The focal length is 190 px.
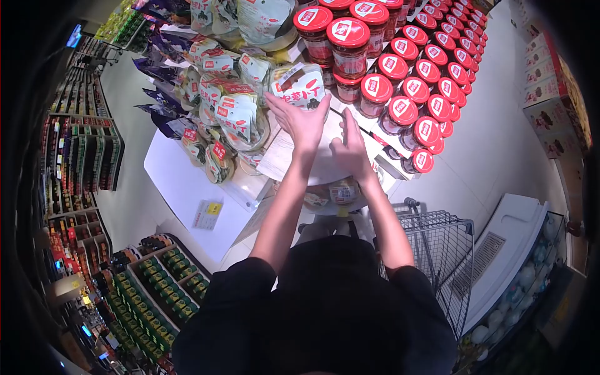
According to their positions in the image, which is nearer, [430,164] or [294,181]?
[294,181]

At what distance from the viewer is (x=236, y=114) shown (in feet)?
1.24

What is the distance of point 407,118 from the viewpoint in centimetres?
32.9

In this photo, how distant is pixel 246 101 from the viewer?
367 millimetres

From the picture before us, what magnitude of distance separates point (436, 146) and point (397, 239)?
0.942ft

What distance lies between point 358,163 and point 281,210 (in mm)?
180

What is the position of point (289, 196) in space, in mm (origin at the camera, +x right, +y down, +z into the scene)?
(-30, 2, 370)

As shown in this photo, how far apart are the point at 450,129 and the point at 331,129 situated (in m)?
0.35

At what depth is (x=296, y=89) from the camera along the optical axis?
1.132 ft

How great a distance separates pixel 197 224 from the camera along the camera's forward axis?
72.7 cm

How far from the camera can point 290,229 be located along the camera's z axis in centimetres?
39.1

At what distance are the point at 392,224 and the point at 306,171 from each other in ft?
0.69

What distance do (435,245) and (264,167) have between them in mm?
932

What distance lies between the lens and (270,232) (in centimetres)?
37.0

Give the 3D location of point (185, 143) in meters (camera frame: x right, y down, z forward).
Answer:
(-0.432, -0.187, 0.584)

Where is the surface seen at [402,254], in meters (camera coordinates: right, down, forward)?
(0.209, 0.126, 0.361)

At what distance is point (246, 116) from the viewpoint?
374mm

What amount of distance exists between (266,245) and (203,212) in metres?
0.49

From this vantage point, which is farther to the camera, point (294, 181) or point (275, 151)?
point (275, 151)

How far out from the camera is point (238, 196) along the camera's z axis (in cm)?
73.3
